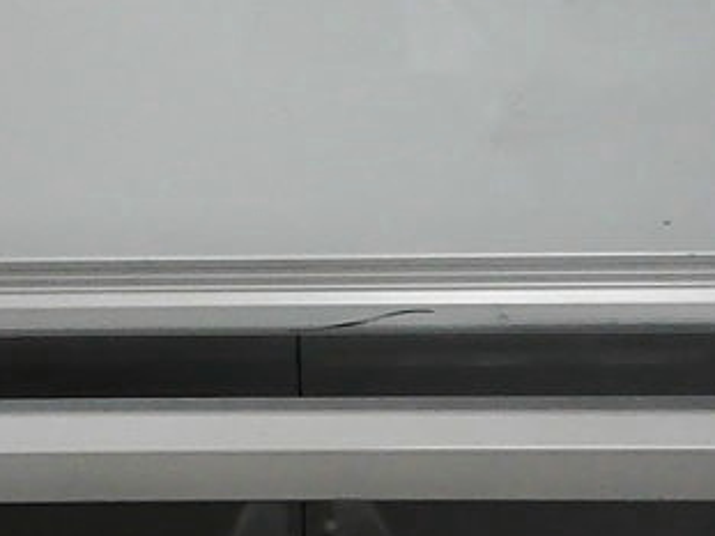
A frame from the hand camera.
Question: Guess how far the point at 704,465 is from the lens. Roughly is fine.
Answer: around 278 millimetres

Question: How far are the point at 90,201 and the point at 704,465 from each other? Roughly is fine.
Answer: around 158 millimetres

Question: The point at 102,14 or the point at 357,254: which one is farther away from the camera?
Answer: the point at 357,254

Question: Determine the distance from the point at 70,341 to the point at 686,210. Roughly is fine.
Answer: around 137 millimetres

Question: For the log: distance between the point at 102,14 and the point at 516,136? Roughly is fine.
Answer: around 83 millimetres

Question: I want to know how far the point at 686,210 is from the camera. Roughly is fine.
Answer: around 237 millimetres

